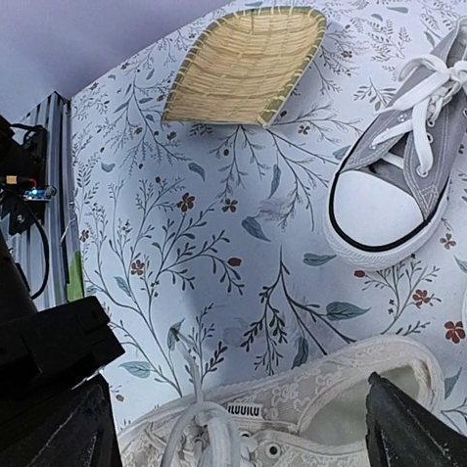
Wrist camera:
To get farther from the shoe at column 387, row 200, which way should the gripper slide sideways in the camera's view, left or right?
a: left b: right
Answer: a: left
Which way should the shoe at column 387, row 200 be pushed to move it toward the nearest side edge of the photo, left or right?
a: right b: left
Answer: a: right
